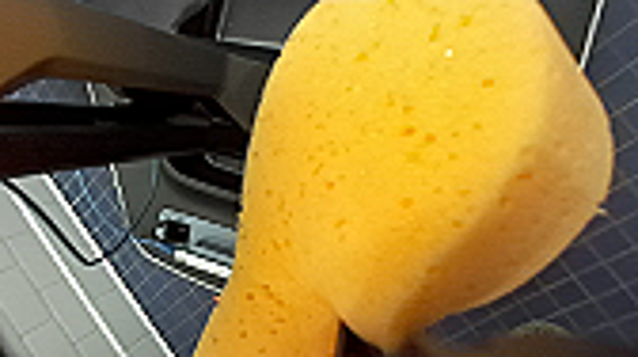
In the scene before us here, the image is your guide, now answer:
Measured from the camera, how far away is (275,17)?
1.384 ft

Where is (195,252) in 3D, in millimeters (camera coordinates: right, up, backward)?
(-144, -89, -416)

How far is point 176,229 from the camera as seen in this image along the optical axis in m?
0.450

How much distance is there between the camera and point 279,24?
0.420 metres

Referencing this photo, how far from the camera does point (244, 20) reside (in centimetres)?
43.7

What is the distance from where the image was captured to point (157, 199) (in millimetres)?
462

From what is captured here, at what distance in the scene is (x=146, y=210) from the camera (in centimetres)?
46.1

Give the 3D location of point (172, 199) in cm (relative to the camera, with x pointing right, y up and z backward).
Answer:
(-18.7, -2.4, -45.2)

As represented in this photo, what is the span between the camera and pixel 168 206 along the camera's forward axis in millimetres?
456

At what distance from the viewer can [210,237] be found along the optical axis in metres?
0.438

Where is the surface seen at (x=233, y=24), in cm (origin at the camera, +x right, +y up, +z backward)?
(-10.2, 21.0, -44.2)

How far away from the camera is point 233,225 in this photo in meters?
0.431
